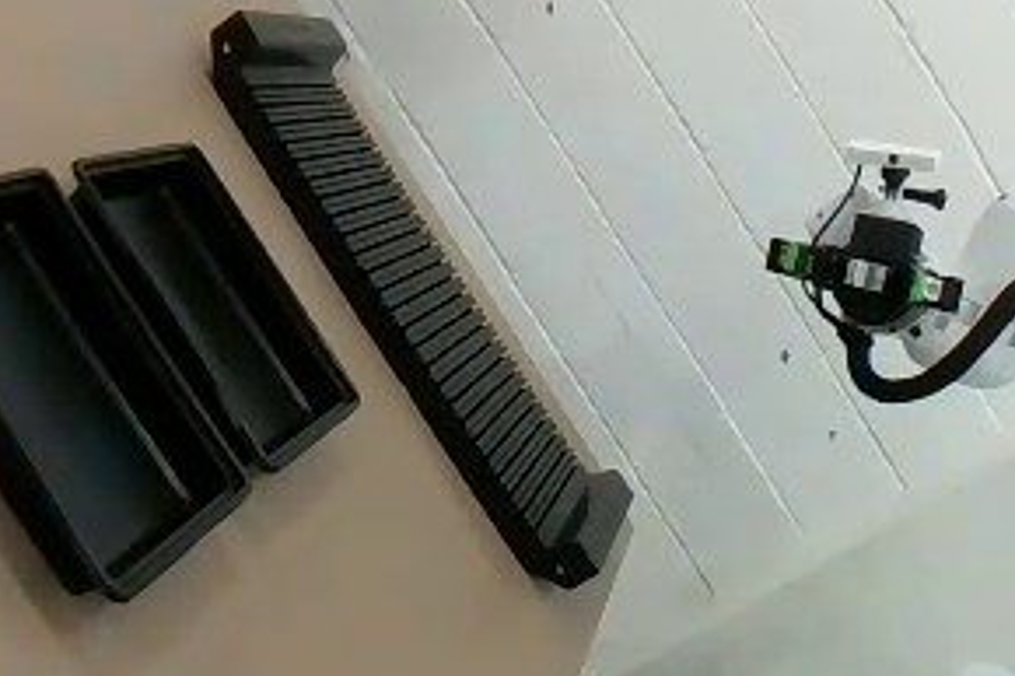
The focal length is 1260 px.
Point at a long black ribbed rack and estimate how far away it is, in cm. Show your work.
Location: (558, 516)
Edges: (246, 16), (600, 567)
Apparent span = √((600 − 246)² + (567 − 16)²) = 655 px
Physical span ≈ 47.0 cm
Distance = focal length × physical span / apparent span = 1260 × 47.0 / 655 = 90.4 cm
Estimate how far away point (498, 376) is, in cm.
97.8
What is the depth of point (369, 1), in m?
1.990
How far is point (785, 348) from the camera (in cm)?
200.8
